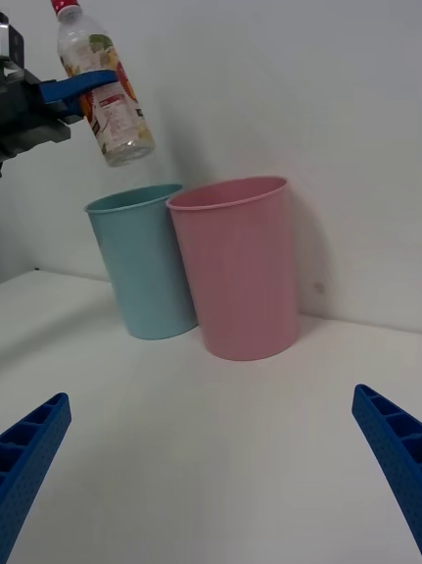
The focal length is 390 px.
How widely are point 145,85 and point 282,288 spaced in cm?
40.0

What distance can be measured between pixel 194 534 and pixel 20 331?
1.889 feet

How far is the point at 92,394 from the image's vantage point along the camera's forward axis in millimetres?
520

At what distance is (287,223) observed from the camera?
48.8 cm

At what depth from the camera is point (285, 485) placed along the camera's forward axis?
1.139 ft

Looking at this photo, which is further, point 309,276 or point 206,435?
point 309,276

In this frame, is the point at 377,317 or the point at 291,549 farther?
the point at 377,317

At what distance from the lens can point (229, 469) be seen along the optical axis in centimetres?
37.4

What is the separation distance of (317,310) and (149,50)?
18.89 inches

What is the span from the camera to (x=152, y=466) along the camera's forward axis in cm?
39.2

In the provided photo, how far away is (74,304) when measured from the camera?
82.8 centimetres

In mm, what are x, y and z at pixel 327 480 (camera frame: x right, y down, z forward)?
(106, 180, 344)

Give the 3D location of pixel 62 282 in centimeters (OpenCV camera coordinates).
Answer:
(-37.6, 0.3, 97.0)

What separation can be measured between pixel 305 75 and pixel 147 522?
518 millimetres

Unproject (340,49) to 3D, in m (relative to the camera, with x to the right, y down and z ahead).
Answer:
(0.147, -0.264, 0.440)

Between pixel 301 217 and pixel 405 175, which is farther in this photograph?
pixel 301 217

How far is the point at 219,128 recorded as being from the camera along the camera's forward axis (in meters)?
0.58

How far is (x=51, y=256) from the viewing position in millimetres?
1045

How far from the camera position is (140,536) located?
0.32 m

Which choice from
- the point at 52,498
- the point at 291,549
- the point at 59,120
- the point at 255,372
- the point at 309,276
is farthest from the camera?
the point at 309,276

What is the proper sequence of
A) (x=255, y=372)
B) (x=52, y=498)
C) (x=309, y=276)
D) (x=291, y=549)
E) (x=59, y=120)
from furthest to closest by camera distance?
(x=309, y=276) → (x=255, y=372) → (x=59, y=120) → (x=52, y=498) → (x=291, y=549)

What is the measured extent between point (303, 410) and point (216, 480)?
12.5 cm

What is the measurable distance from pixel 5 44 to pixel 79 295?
1.808ft
